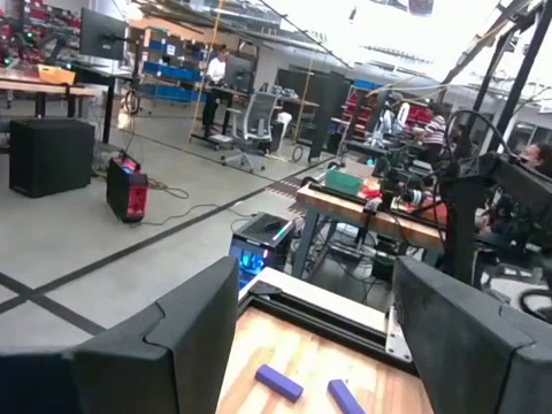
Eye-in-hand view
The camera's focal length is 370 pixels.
In camera coordinates, the surface at (214, 205) has a depth of three hundred seventy-four centimetres.
In camera coordinates, the surface at (5, 105) has a depth of three hundred thirty-four centimetres.
In camera coordinates, the surface at (416, 67) has a depth of four hundred ninety-seven centimetres.
In camera coordinates, the surface at (77, 115) has a depth of three hundred seventy-one centimetres.
In camera coordinates, the surface at (349, 159) has a depth of two hundred ninety-one centimetres.
In camera coordinates, the surface at (143, 209) has a depth of three hundred centimetres.
In the real scene, the surface at (61, 185) and the surface at (143, 209) are separated by seventy-eight centimetres, point to point.
The surface at (61, 185) lies at roughly three hundred fifteen centimetres from the camera.
